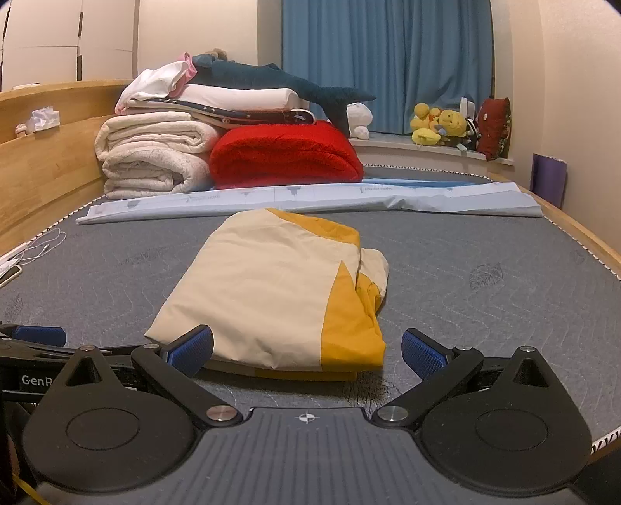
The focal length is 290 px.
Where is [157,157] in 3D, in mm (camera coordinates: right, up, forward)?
(-639, 433, 1040)

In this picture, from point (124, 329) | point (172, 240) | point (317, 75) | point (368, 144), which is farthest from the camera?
point (317, 75)

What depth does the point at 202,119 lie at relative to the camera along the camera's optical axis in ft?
3.56

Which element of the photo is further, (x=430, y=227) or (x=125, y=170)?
(x=125, y=170)

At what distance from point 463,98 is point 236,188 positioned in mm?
1747

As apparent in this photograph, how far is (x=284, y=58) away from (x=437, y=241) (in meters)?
1.96

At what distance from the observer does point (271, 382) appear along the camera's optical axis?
1.172ft

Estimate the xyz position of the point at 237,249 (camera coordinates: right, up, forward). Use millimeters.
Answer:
(-134, 20, 527)

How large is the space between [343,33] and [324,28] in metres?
0.15

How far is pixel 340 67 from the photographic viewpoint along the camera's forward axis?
1.86 m

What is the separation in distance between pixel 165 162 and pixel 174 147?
0.08 meters

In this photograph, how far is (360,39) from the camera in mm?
1720

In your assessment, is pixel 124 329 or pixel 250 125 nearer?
pixel 124 329

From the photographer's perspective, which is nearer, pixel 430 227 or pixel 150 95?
pixel 430 227

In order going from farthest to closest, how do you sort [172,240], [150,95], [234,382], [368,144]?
[368,144], [150,95], [172,240], [234,382]

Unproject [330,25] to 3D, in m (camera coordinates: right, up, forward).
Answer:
(0.155, 1.800, 1.680)

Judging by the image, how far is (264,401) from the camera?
330mm

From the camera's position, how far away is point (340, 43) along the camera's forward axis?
1755 mm

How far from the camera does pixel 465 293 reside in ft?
1.71

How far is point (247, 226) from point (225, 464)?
56.8 centimetres

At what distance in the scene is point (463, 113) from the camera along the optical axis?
1630 mm

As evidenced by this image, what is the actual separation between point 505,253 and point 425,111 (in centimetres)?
125.1

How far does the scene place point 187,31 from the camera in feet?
4.02
